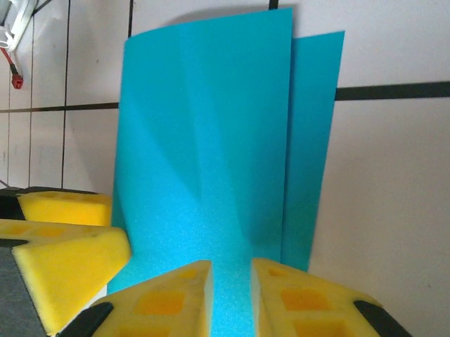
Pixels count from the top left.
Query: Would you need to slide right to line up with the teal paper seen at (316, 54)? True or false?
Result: true
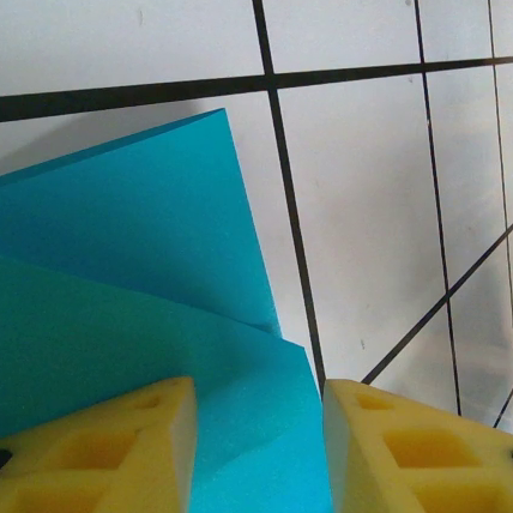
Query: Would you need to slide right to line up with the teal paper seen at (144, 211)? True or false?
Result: false
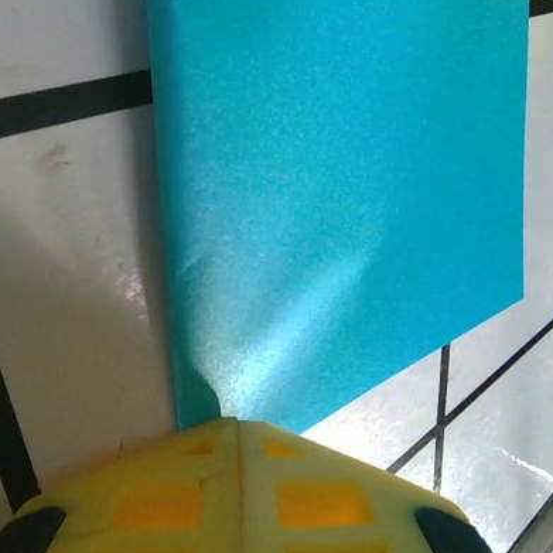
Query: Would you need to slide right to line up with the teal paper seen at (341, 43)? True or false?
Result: true
